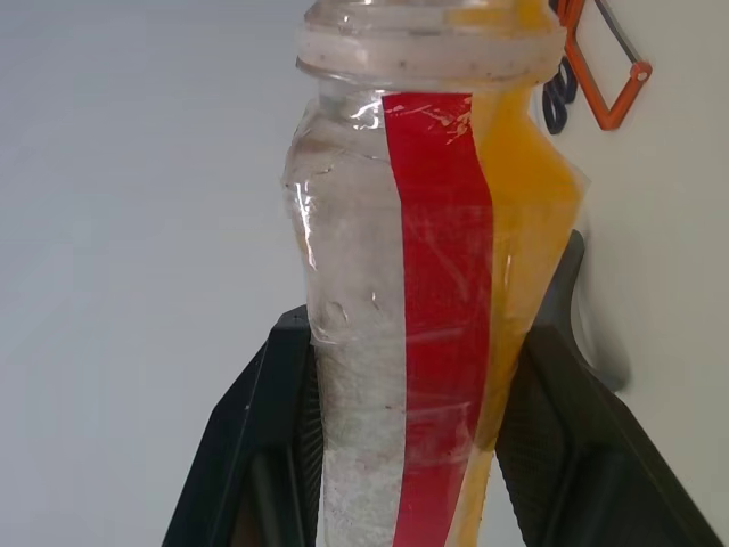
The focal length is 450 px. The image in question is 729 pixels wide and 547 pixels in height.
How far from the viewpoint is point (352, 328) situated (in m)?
0.070

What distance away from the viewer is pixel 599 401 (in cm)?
6.4

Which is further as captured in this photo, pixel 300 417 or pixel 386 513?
pixel 386 513

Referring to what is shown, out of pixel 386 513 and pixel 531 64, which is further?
pixel 386 513

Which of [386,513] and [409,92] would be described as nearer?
[409,92]

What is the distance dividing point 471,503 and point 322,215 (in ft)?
0.211

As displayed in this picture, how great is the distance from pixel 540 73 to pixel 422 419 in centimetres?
5.8

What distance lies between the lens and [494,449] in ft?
0.271

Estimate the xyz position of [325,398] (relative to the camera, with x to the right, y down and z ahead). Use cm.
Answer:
(-0.7, 2.1, 7.8)

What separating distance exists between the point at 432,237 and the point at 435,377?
2.4cm

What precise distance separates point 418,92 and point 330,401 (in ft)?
0.169

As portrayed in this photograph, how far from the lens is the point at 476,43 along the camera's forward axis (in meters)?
0.060

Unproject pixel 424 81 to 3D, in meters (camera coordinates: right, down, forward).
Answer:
(0.008, -0.027, 0.061)

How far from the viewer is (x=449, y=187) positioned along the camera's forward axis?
2.41 inches

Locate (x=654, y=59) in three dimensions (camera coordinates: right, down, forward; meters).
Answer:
(0.234, -0.176, 0.357)

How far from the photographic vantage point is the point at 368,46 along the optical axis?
6.1 centimetres

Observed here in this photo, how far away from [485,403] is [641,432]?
0.89 inches

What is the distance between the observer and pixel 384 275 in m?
0.066

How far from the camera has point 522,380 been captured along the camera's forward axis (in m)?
0.072

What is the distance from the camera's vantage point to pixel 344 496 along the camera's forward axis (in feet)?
0.283
